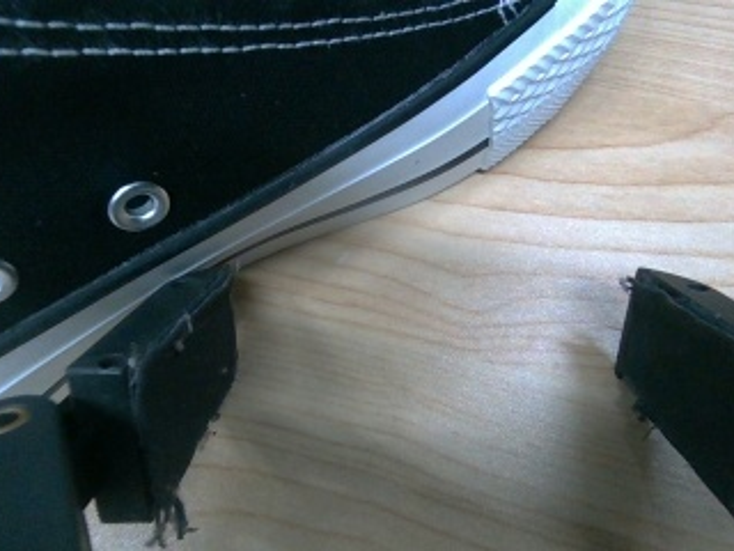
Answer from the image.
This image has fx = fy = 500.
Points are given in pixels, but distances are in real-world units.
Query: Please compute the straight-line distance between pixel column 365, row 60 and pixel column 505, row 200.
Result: Around 5.5 cm.
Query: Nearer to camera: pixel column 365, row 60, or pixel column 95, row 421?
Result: Pixel column 95, row 421 is in front.
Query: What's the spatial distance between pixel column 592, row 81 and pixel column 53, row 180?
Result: 13.6 cm
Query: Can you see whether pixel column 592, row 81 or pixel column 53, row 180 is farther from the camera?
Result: I think pixel column 592, row 81.
